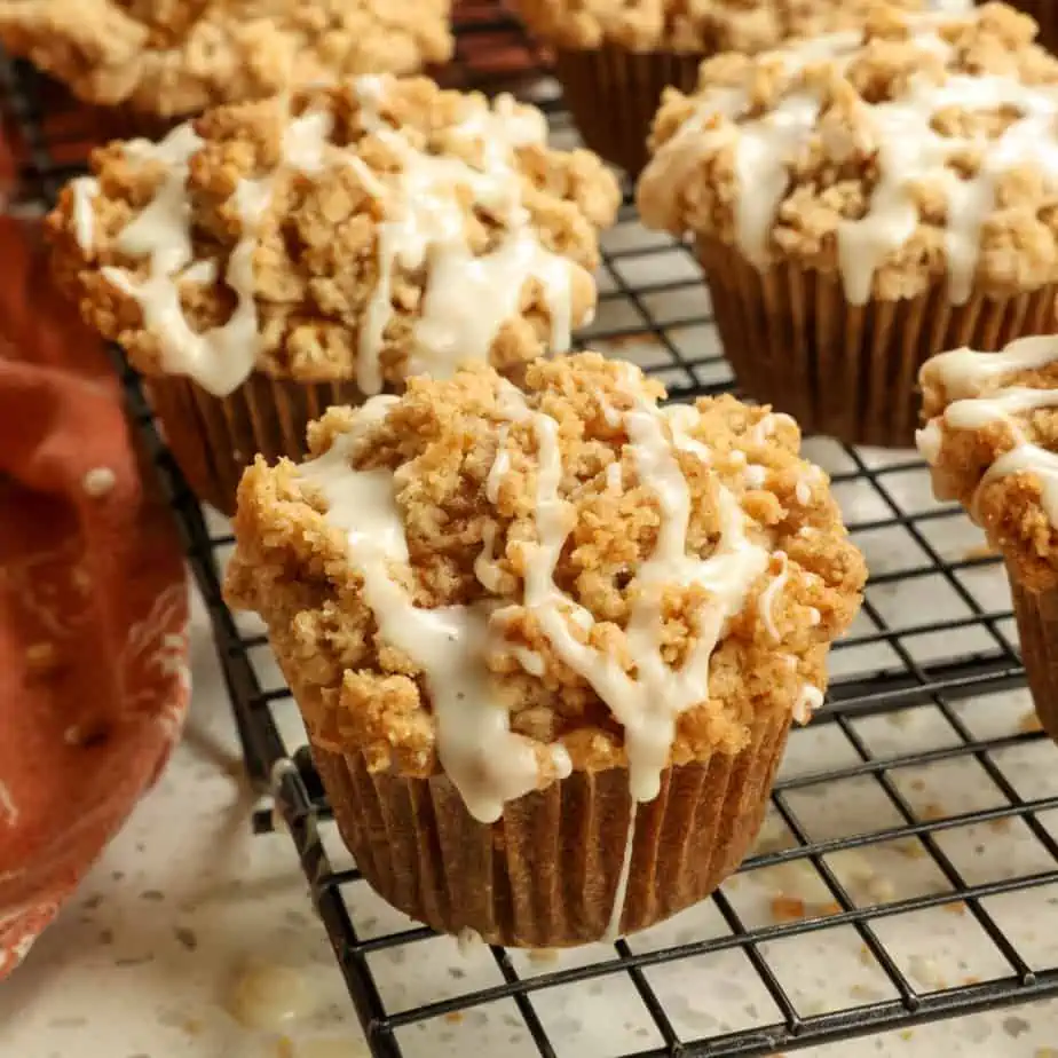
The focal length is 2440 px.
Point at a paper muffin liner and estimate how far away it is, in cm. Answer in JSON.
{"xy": [554, 844], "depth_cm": 31.8}
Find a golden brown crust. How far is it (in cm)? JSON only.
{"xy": [587, 565], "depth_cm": 30.7}
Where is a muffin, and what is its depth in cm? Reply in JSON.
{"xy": [547, 637], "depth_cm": 30.0}
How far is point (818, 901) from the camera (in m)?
0.366
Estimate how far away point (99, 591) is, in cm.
40.2
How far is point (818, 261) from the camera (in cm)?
38.8
